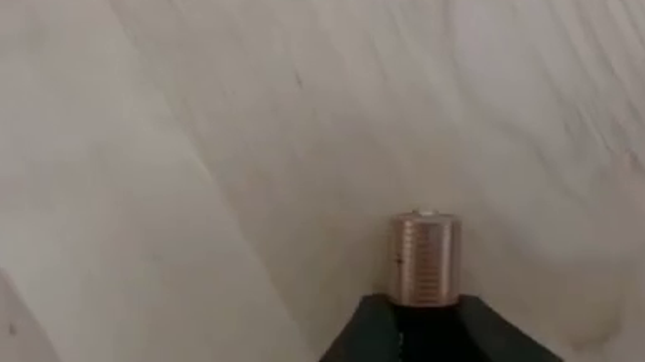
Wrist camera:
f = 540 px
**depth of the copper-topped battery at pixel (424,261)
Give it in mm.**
roughly 94 millimeters

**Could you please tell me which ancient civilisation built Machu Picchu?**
The Inca

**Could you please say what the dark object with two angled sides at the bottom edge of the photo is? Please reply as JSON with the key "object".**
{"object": "gripper"}

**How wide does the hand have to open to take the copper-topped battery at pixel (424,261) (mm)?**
roughly 12 millimeters

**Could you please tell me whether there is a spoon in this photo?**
No, there is no spoon in the photo.

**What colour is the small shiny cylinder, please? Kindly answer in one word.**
Copper

